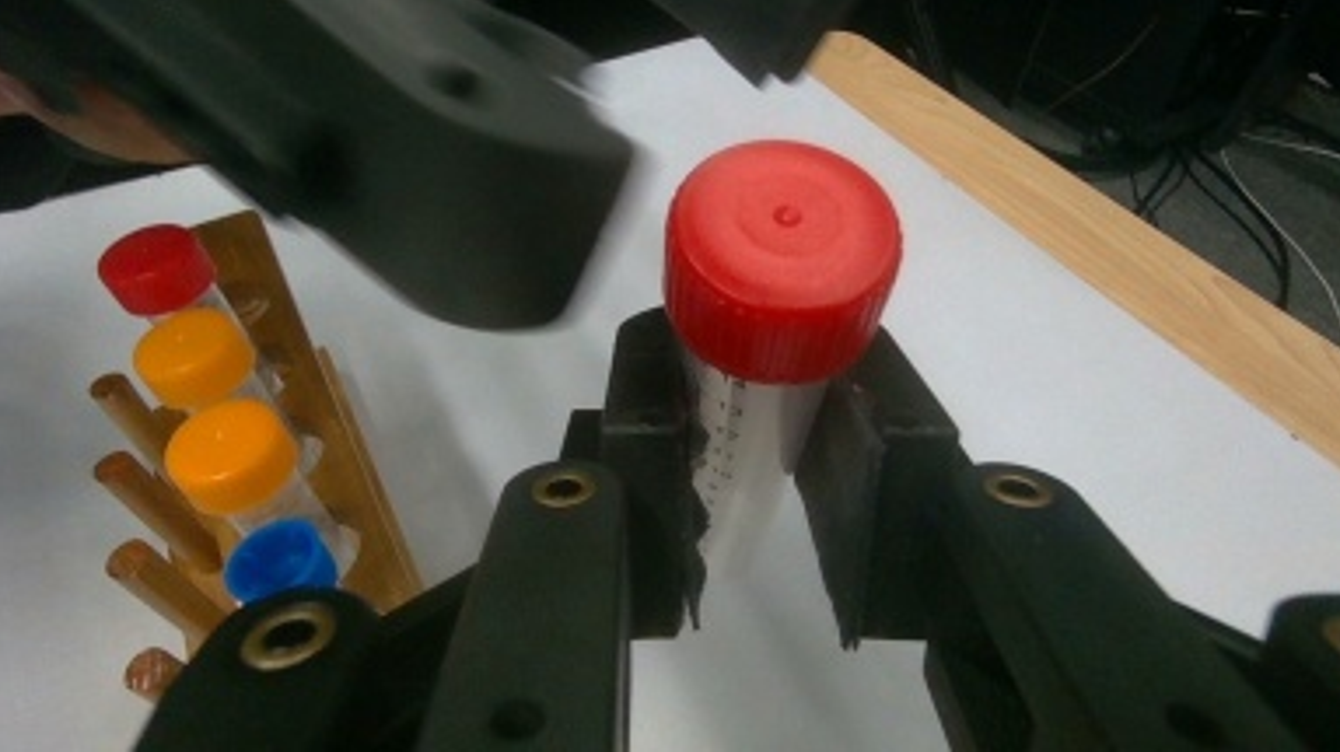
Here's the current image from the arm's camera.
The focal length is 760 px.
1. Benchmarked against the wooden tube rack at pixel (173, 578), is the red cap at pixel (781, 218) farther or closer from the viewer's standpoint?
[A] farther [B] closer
B
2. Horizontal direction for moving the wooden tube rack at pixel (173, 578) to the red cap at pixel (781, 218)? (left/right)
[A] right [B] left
A
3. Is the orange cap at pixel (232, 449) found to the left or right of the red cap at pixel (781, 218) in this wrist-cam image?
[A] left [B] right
A
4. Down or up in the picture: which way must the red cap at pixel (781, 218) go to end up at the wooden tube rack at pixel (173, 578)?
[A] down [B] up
A
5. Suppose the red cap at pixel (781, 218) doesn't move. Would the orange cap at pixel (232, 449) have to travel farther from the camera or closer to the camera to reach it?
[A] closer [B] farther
A
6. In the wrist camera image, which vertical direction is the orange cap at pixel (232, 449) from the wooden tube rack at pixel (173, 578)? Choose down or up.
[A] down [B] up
B
